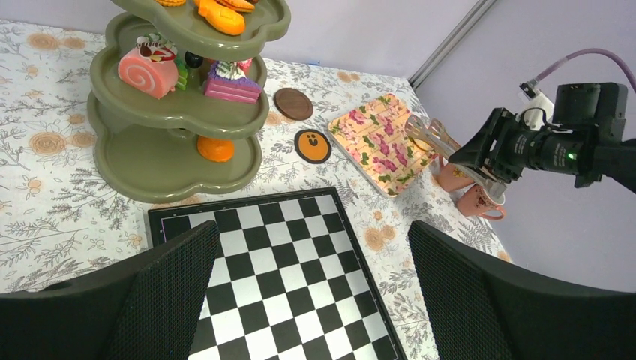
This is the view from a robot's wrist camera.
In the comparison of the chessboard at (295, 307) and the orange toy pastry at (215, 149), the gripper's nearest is the chessboard.
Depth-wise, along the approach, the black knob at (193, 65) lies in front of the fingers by 0.309 m.
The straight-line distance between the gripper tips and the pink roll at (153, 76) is 0.325 m.
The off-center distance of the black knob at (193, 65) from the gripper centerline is 0.165 m left.
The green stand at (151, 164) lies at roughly 0.482 m from the camera.
